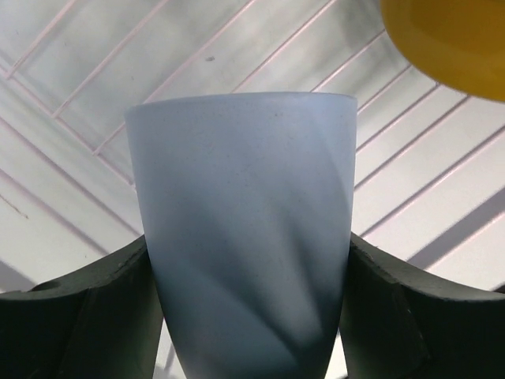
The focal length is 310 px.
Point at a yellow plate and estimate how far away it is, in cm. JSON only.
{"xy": [450, 39], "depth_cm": 14.3}
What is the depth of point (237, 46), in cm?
19.7
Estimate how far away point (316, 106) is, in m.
0.08
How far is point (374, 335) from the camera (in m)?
0.09
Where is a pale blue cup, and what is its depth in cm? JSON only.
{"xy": [245, 166], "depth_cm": 7.6}
